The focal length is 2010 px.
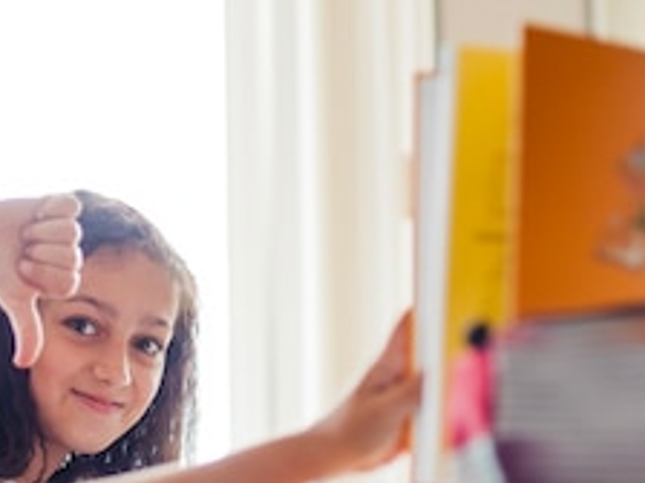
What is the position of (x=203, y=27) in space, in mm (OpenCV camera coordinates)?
(-233, -417, 3931)

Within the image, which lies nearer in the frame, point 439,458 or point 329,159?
point 439,458

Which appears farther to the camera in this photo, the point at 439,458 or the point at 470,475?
the point at 439,458

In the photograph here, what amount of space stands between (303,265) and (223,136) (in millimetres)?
321

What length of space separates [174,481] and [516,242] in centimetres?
37

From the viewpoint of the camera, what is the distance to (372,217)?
3.73 meters

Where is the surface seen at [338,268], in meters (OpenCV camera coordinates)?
(0.03, 0.05, 3.72)

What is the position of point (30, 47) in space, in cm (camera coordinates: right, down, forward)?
(-57, -38, 390)

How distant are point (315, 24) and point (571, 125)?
8.84 feet

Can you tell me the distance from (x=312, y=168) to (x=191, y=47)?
384mm

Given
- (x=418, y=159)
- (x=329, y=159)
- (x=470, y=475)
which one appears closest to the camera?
(x=470, y=475)

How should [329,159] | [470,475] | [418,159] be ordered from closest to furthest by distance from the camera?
1. [470,475]
2. [418,159]
3. [329,159]

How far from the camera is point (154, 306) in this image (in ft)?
6.59

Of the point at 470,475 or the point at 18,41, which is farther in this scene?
the point at 18,41

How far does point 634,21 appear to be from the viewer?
12.6 feet

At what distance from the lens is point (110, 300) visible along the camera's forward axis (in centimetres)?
198

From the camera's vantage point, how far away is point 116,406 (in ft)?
6.40

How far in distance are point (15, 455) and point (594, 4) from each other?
7.08 ft

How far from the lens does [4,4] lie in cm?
392

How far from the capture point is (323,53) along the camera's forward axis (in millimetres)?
3769

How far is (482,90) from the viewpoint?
115 centimetres

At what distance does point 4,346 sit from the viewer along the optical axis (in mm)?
2003

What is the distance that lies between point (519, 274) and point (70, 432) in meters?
0.95
